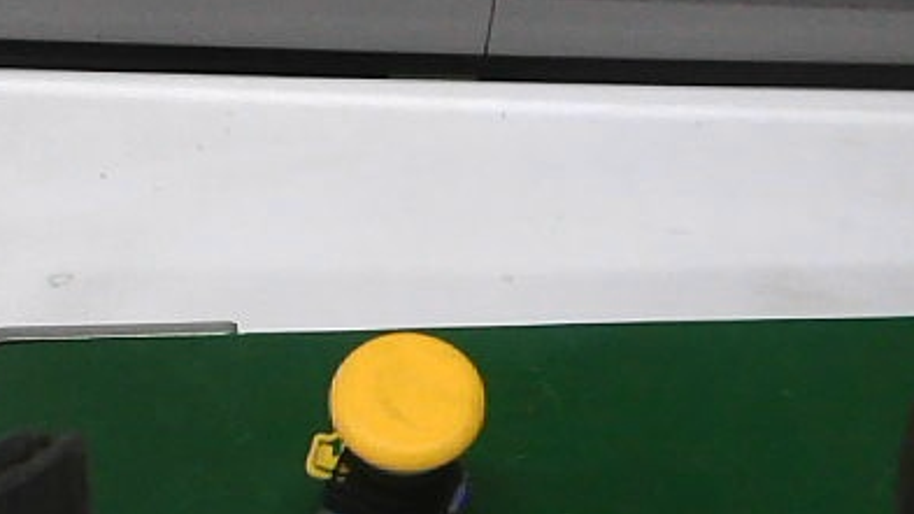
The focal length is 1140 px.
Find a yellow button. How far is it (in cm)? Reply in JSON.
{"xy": [405, 394], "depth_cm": 27.5}
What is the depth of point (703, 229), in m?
0.512
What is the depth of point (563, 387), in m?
0.370
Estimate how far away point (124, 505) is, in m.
0.329
